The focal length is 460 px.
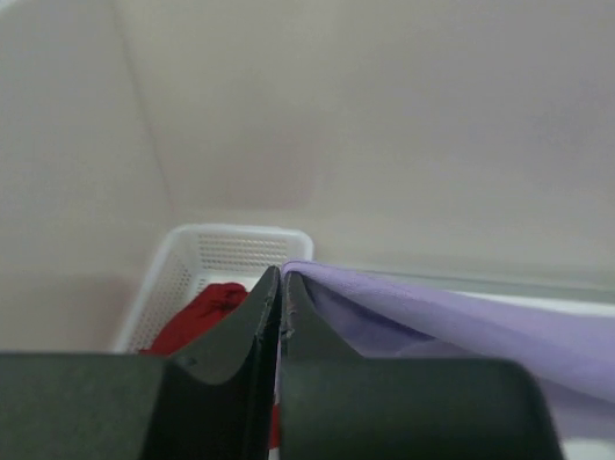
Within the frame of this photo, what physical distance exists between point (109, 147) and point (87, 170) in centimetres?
5.7

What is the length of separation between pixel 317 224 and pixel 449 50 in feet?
1.193

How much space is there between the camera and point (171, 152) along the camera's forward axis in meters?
0.724

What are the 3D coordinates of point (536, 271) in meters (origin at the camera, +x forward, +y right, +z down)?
(0.831, 0.416, 0.076)

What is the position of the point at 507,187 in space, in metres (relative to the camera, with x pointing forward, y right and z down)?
(0.697, 0.306, -0.066)

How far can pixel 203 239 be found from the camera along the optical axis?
2.708 ft

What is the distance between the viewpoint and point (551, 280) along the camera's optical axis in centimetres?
84.4

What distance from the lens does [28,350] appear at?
0.471 meters

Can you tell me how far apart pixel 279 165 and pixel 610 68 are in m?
0.456

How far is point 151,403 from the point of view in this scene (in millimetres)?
32

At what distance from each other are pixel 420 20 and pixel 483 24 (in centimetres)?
7.3

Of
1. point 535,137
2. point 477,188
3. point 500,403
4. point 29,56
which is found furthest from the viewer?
point 477,188

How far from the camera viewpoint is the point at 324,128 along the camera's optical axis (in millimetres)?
657

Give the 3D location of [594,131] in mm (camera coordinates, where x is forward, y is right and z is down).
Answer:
(612, 387, -133)

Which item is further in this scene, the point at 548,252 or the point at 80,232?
the point at 548,252

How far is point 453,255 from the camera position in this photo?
824 millimetres

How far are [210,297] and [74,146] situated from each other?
0.350 m

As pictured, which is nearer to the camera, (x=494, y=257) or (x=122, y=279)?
(x=122, y=279)

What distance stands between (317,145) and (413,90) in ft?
0.526

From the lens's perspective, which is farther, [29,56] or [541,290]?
[541,290]

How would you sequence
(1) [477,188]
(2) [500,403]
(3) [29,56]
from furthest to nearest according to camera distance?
(1) [477,188] > (3) [29,56] > (2) [500,403]

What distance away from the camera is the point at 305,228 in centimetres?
81.8

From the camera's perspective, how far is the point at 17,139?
1.397 feet
